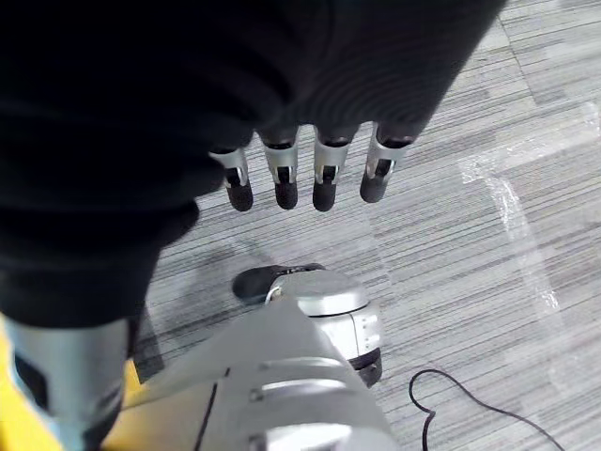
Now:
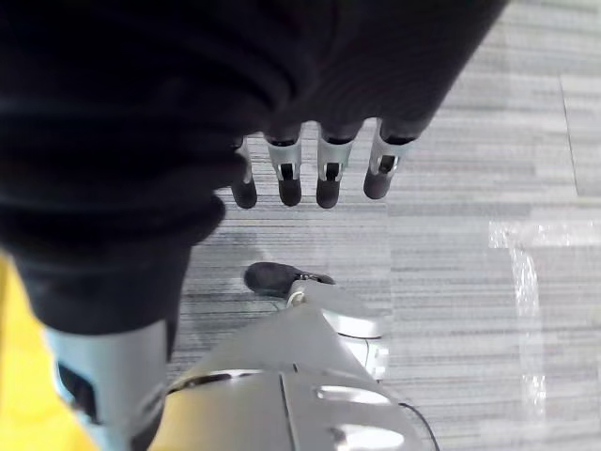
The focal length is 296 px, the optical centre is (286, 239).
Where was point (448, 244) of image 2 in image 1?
[423, 194]
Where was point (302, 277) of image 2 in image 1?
[289, 272]
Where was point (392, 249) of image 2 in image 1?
[371, 216]
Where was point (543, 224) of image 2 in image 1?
[510, 144]
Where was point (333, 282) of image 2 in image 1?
[322, 267]
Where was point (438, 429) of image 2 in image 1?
[465, 373]
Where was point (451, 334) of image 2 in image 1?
[451, 279]
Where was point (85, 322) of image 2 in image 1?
on the gripper
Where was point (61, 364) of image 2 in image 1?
on the gripper
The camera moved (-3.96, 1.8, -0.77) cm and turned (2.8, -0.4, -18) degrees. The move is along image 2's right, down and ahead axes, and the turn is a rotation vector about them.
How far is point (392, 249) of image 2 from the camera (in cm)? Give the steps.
In image 1: (371, 216)
Lens distortion: small
Without the rotation = (371, 216) rotated by (-2.8, 0.4, 18) degrees = (374, 258)
Disparity in x = 374 - 392 = -18 px
Pixels from centre = 374 - 286 = 88 px
Depth = (focal length * move right - pixels from centre * move ahead) / disparity = (296 * (-3.96) - 88 * (-0.77)) / (-18) = (-1172.16 - (-67.76)) / (-18) = -1104.4 / (-18) = 61.4 cm
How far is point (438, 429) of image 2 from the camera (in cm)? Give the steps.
In image 1: (465, 373)
Lens distortion: small
Without the rotation = (465, 373) rotated by (-2.8, 0.4, 18) degrees = (419, 442)
Disparity in x = 419 - 438 = -19 px
Pixels from centre = 419 - 286 = 133 px
Depth = (focal length * move right - pixels from centre * move ahead) / disparity = (296 * (-3.96) - 133 * (-0.77)) / (-19) = (-1172.16 - (-102.41)) / (-19) = -1069.75 / (-19) = 56.3 cm
